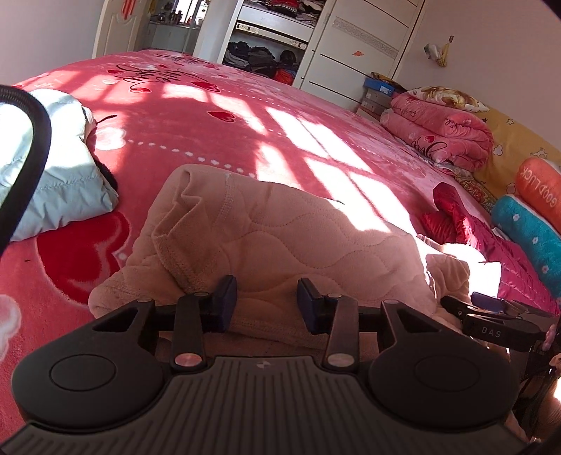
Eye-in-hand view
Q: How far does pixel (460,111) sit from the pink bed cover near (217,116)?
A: As the crow flies, the pink bed cover near (217,116) to pixel (460,111) is 1283 millimeters.
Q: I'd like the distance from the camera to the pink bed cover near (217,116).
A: The picture puts the pink bed cover near (217,116) at a depth of 406 millimeters.
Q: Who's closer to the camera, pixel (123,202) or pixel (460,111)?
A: In this photo, of pixel (123,202) and pixel (460,111), the one closer to the camera is pixel (123,202).
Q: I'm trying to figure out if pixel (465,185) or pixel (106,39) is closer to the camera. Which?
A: When pixel (465,185) and pixel (106,39) are compared by distance to the camera, the closer is pixel (465,185).
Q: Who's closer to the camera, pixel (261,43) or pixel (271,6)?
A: In the depth comparison of pixel (261,43) and pixel (271,6), the closer one is pixel (271,6).
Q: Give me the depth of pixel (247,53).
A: From the viewpoint of this photo, pixel (247,53) is 2004 millimeters away.
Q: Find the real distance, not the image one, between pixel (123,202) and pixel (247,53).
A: The distance from pixel (123,202) to pixel (247,53) is 2404 millimeters.
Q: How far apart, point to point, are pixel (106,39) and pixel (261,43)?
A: The direct distance between pixel (106,39) and pixel (261,43) works out to 1434 millimeters.
